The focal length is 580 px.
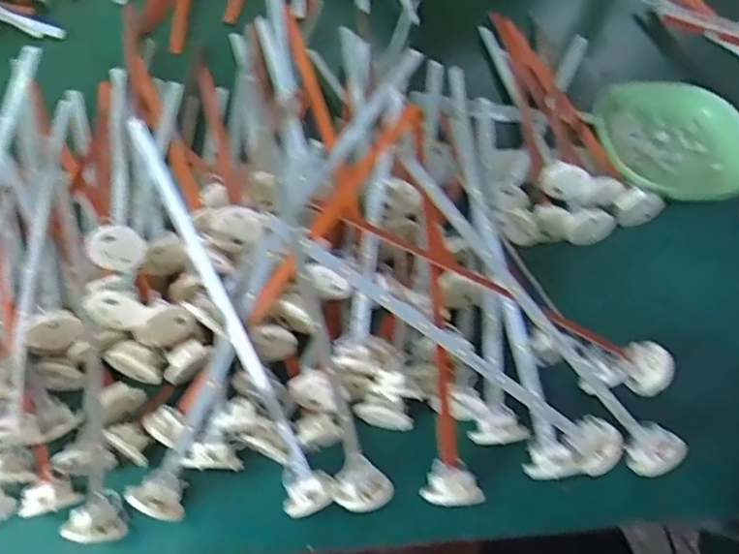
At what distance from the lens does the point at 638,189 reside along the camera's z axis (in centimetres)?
53.1

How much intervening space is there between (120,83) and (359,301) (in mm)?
367

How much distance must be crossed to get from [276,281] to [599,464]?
263mm

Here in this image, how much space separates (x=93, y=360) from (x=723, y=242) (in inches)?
19.92

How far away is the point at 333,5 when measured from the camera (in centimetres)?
68.1

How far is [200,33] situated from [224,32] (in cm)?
2.7

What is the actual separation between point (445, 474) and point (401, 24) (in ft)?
1.557

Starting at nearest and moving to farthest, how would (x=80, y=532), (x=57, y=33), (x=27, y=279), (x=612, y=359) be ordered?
1. (x=80, y=532)
2. (x=27, y=279)
3. (x=612, y=359)
4. (x=57, y=33)

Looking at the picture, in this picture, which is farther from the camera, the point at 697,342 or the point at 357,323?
the point at 697,342

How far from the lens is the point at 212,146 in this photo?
1.753ft

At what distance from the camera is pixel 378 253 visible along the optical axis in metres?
0.444

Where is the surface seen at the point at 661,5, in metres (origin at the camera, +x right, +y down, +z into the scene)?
(0.361, -0.338, 0.745)

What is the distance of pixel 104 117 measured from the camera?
54.2 cm

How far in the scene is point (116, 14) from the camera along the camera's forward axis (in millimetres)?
651

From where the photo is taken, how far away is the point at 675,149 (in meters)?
0.597

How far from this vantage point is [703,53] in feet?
2.295

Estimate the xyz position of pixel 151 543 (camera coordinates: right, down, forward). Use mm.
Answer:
(-151, 185, 389)

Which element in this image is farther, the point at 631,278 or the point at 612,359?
the point at 631,278

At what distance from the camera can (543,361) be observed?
18.39 inches

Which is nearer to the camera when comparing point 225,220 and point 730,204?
point 225,220

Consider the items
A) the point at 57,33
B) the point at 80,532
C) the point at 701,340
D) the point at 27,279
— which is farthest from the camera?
the point at 57,33

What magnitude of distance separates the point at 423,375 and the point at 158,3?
538mm

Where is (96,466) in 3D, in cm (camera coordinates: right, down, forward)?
(-18.4, 12.7, 37.5)
